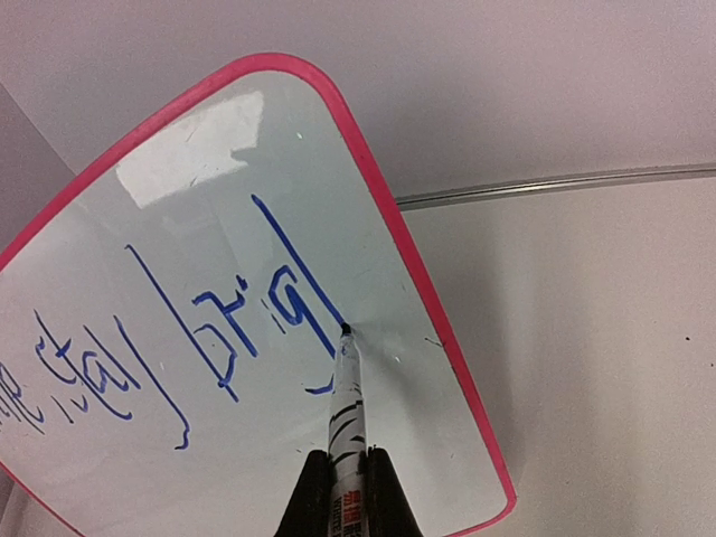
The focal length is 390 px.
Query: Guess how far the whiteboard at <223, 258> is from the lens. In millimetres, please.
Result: Its depth is about 137 millimetres.
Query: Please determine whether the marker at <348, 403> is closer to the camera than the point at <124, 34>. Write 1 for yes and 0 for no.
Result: 1
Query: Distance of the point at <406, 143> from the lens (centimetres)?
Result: Somewhere near 45.5 centimetres.
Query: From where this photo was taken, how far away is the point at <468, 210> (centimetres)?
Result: The point at <468, 210> sits about 42.3 centimetres away.
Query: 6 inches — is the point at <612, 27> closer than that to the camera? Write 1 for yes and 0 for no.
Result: 0
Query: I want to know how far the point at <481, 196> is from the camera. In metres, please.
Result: About 0.444 metres.
